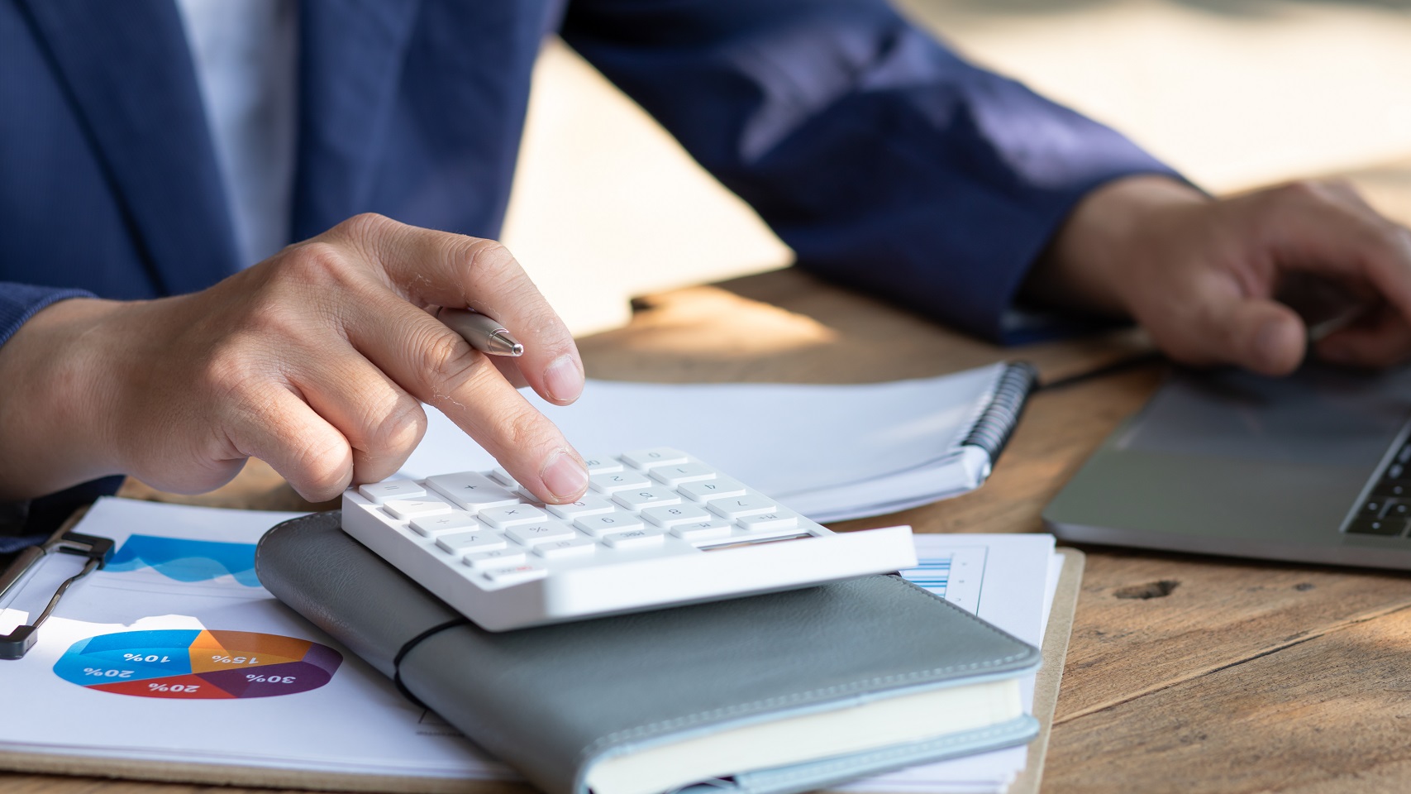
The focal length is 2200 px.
So how long's the white calculator @ (605, 538)? Report lengths in cm.
14.1
Which would the camera see as farther away: the laptop trackpad @ (1281, 415) or the white calculator @ (605, 538)?
laptop trackpad
Which of these is closer to the viewer: the gray leather notebook @ (673, 683) or the spiral notebook @ (792, 432)?
gray leather notebook
